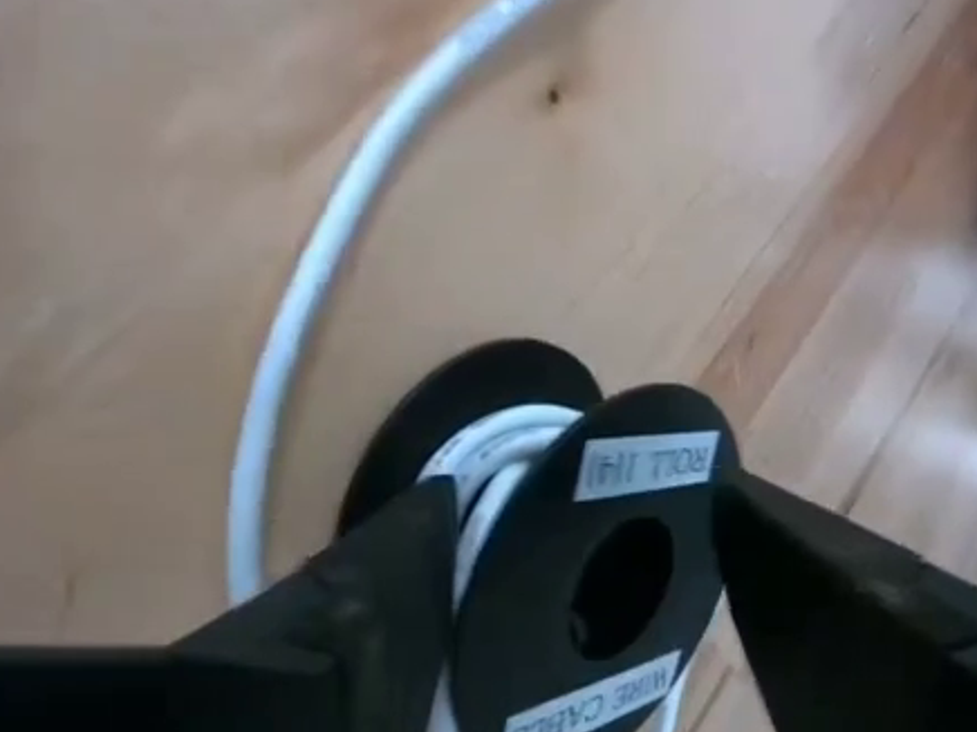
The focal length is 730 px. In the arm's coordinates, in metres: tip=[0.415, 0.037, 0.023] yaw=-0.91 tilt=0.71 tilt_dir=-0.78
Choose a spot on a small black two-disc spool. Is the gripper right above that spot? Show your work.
Small black two-disc spool: at (588, 580)
Spot straight below the gripper: (577, 499)
Offset right in the image ≈ 0.005 m
Offset up in the image ≈ -0.016 m
Image right, in the arm's axes = (cos(yaw), sin(yaw)) = (cos(-0.91), sin(-0.91)) = (0.614, -0.790)
Image up, in the arm's axes = (-sin(yaw), cos(yaw)) = (0.790, 0.614)
Move = offset right × image right + offset up × image up = 0.005 × (0.614, -0.790) + (-0.016) × (0.790, 0.614) = (-0.010, -0.014) m
Goal = tip + move = (0.415, 0.037) + (-0.010, -0.014) = (0.405, 0.023) m
Distance to move = √((-0.010)² + (-0.014)²) = 0.017 m
Lined up (within 0.02 m)? 0.017 < 0.02, so yes
